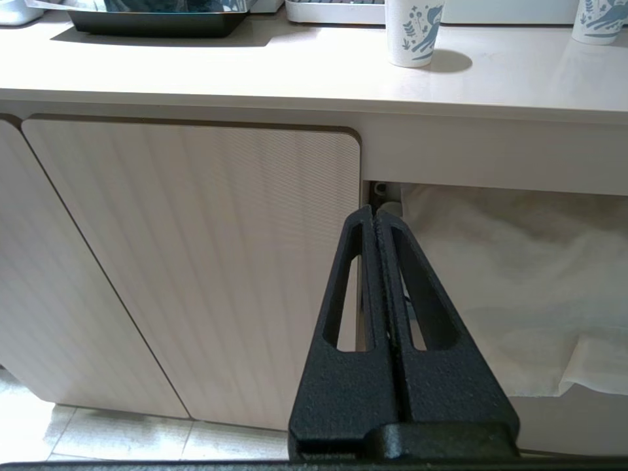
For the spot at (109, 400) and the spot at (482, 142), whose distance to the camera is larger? spot at (109, 400)
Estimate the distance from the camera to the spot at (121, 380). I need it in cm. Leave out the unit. 98.0
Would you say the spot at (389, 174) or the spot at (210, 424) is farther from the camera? spot at (210, 424)
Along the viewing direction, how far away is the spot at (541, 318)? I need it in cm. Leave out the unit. 73.6
